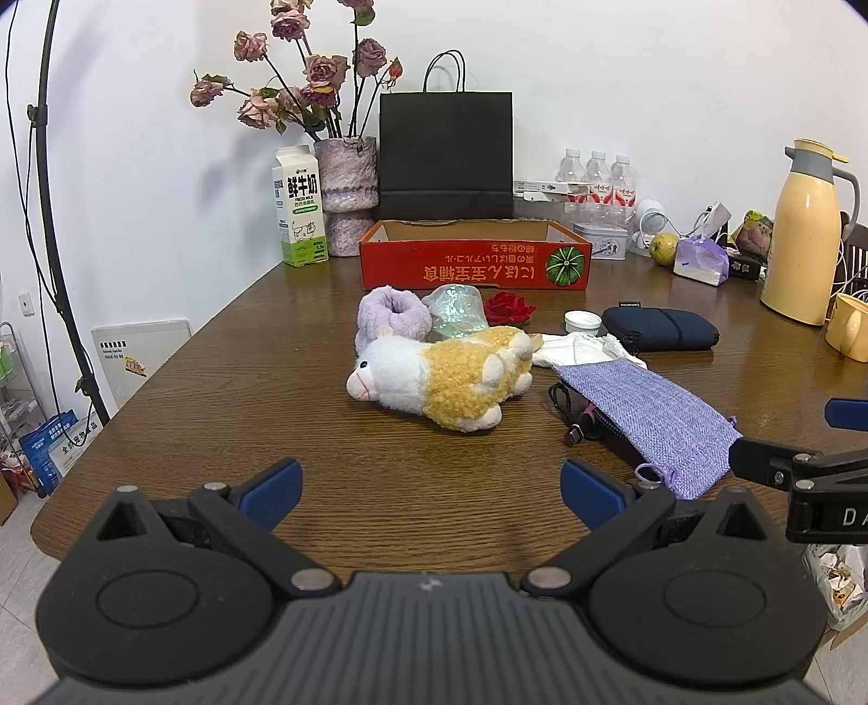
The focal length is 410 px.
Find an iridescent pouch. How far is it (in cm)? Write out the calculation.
Location: (456, 309)
Endpoints: (430, 314), (483, 306)
Apparent span = sqrt((483 - 430)^2 + (314 - 306)^2) = 54 px
True span ≈ 5.0 cm
Depth = focal length * true span / apparent span = 410 * 5.0 / 54 = 38.0 cm
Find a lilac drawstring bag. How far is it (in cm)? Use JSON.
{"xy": [651, 418], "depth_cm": 24.7}
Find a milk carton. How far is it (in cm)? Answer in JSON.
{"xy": [300, 205], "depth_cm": 68.6}
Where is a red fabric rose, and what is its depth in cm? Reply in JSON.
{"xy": [508, 308], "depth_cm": 41.0}
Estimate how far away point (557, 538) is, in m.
0.196
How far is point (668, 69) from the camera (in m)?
0.666
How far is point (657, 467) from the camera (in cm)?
21.7
